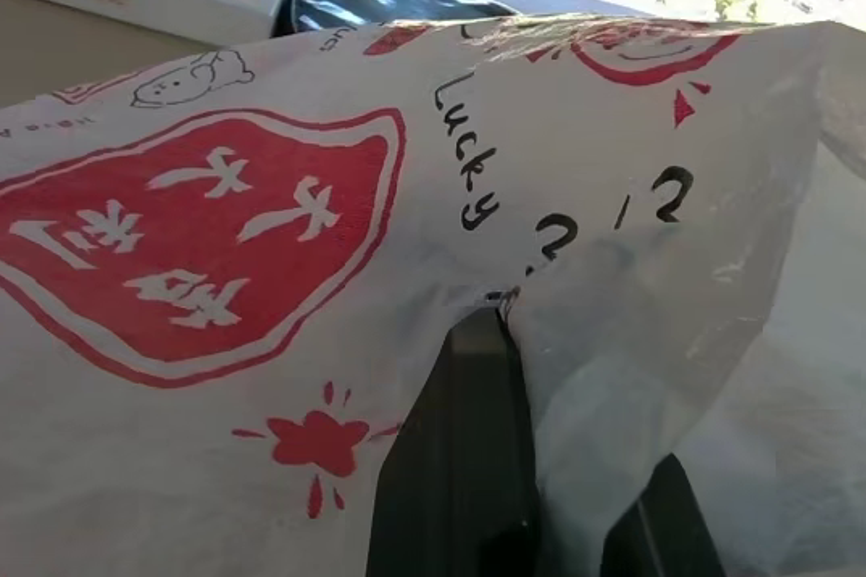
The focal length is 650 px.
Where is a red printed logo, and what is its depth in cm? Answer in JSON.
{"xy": [178, 252], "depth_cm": 13.6}
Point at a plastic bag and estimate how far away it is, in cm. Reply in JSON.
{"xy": [213, 257], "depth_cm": 13.5}
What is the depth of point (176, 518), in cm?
10.0
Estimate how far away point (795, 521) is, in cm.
8.5
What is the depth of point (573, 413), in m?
0.069
